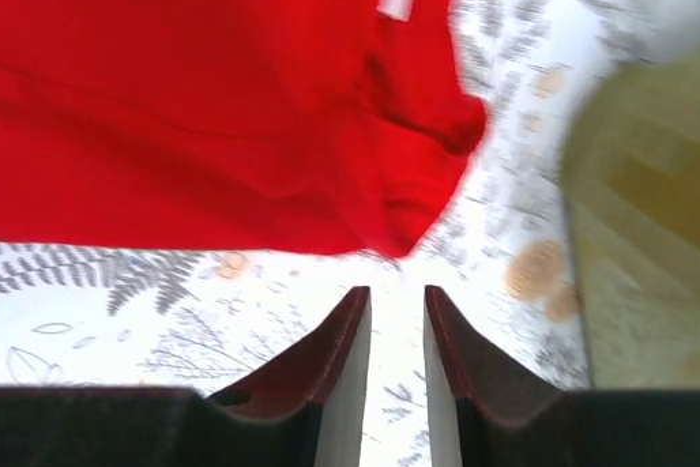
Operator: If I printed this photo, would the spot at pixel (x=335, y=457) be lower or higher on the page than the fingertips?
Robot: Lower.
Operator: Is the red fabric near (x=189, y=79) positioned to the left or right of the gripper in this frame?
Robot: Left.
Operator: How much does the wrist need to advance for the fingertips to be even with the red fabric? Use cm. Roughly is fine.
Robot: 8 centimetres.
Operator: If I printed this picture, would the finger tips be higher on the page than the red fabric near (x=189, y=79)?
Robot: No.
